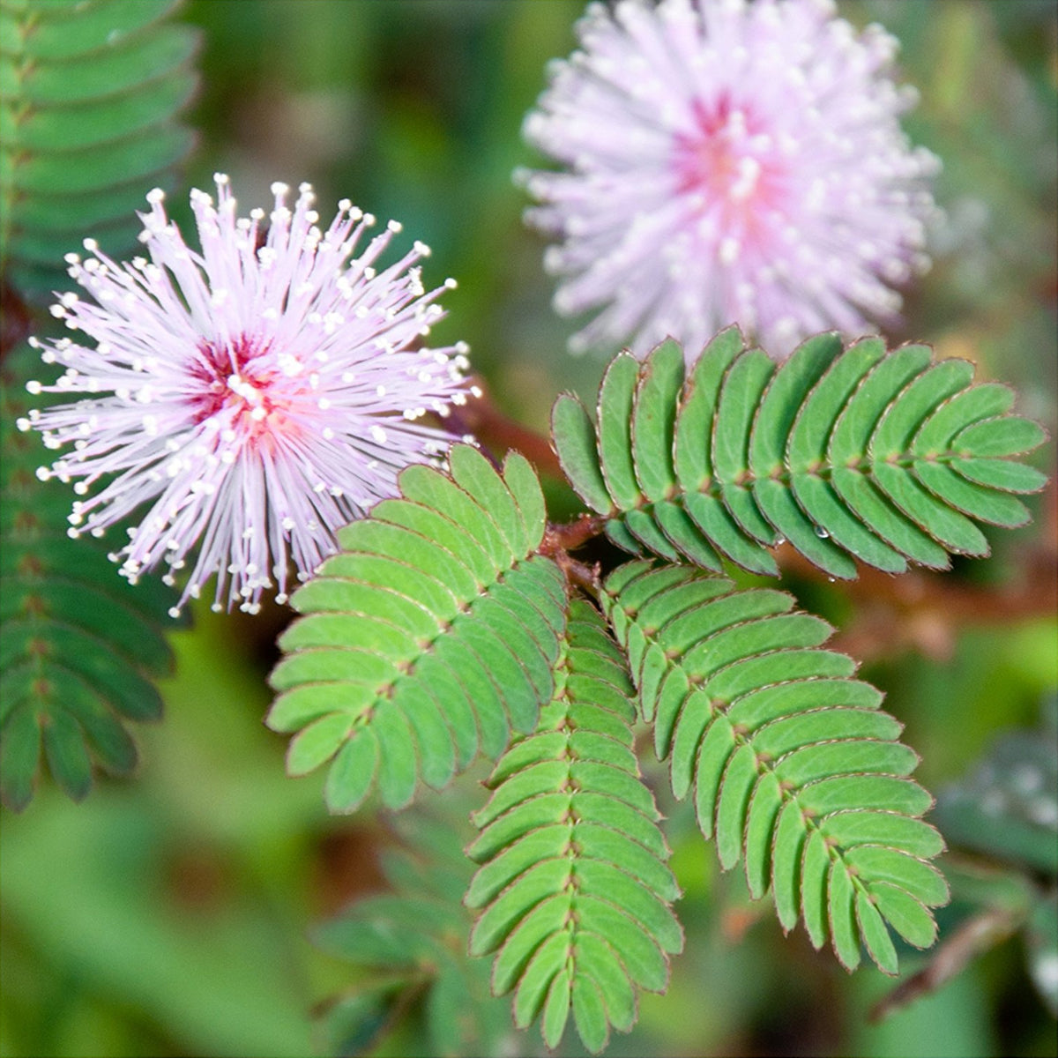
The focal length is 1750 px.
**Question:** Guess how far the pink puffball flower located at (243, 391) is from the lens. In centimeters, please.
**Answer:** 7.6

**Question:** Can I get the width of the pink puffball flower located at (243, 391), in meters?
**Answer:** 0.020

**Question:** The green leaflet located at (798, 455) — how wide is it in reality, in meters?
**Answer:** 0.010

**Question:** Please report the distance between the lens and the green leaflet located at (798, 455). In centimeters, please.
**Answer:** 7.8

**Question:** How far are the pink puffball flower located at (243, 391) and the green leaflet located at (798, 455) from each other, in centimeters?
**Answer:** 2.5

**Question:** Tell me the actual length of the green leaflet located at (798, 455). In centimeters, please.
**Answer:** 2.1

